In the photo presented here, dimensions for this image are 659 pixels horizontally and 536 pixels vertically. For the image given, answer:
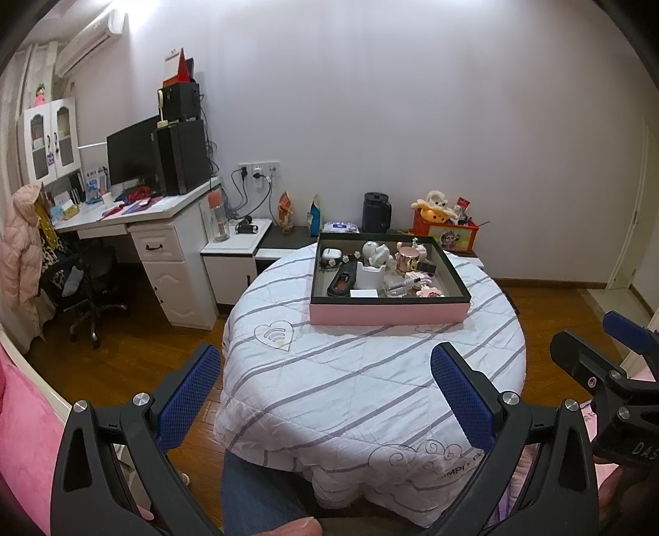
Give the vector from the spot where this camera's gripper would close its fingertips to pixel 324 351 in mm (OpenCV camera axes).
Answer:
(1, 87, 240)

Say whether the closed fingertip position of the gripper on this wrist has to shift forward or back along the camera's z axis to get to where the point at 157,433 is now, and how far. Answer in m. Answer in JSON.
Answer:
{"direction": "back", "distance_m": 0.076}

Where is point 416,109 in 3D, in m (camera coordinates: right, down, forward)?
(0.481, -0.839, 1.062)

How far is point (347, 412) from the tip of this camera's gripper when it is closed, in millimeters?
216

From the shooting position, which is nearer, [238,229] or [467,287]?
[467,287]

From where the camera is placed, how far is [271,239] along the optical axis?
1335 millimetres

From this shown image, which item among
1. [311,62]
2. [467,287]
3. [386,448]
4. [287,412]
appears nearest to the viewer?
[386,448]

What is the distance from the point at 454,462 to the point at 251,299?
438 mm

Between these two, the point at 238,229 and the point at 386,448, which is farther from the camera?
the point at 238,229

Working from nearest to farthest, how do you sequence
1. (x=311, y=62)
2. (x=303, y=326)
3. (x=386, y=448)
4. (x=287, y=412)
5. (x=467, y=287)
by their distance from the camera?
(x=386, y=448) < (x=287, y=412) < (x=303, y=326) < (x=467, y=287) < (x=311, y=62)

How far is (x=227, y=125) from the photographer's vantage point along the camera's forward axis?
3.870 ft

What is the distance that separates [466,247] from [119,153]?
2.171 m

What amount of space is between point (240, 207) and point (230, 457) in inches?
52.59

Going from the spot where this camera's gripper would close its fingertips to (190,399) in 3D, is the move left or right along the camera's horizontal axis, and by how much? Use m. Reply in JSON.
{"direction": "left", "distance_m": 0.050}

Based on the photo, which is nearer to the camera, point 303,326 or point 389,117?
point 303,326

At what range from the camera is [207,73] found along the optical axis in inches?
38.81

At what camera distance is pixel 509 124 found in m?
0.995

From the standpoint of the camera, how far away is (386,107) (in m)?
1.080

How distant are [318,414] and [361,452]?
0.240 ft

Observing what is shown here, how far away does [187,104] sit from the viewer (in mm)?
924

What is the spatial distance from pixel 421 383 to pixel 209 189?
136.2cm

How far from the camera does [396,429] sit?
262 millimetres

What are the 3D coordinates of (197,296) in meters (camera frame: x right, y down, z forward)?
(-0.646, 0.128, 1.184)

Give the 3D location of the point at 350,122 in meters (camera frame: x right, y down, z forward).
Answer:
(0.139, -0.765, 1.143)

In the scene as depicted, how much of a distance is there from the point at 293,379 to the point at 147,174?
1.530 m

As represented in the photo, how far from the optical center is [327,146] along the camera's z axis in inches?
48.24

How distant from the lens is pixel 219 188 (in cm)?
135.3
